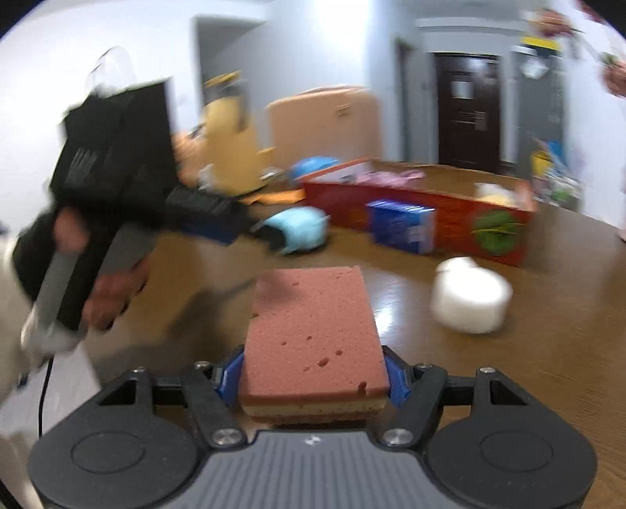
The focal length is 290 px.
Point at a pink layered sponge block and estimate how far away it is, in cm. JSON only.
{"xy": [313, 363], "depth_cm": 12.2}
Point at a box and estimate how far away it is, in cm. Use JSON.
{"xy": [468, 225], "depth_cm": 30.0}
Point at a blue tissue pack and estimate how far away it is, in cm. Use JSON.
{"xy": [398, 225], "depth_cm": 32.3}
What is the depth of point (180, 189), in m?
0.160
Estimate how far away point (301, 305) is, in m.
0.151
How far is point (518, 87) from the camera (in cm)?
178.2
